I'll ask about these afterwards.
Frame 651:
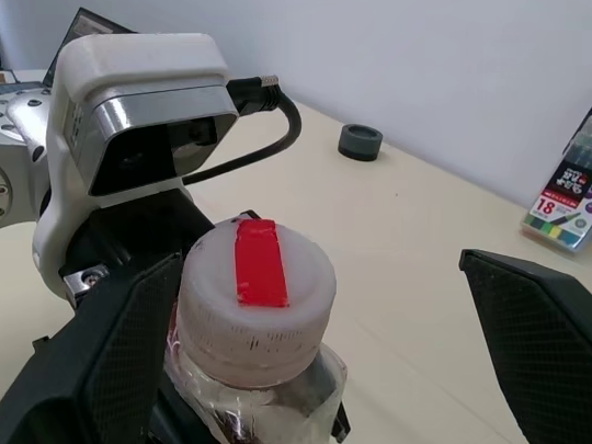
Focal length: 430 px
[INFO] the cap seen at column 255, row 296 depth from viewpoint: 10.3 cm.
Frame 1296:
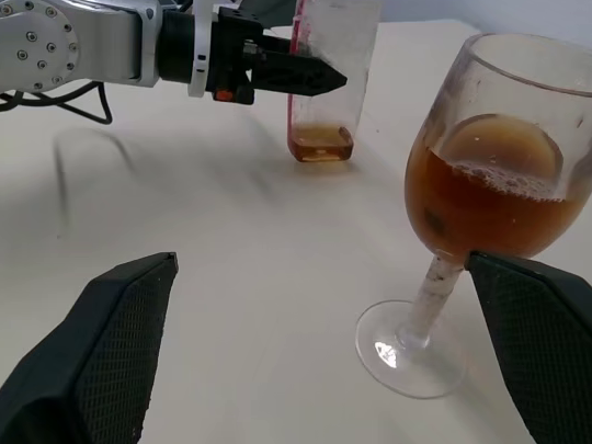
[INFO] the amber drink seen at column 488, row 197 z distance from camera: 15.3 cm.
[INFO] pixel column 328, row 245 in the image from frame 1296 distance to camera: 30.3 cm.
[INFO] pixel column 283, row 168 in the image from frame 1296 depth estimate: 36.8 cm.
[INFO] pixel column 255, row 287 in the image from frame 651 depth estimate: 10.5 cm.
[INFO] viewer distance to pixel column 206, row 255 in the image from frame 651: 11.2 cm.
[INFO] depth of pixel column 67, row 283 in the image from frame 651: 15.1 cm.
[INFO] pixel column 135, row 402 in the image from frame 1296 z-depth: 7.3 cm.
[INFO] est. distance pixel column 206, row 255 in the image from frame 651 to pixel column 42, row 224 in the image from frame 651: 9.1 cm.
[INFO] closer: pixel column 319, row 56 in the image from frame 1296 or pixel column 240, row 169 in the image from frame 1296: Pixel column 319, row 56 in the image from frame 1296.
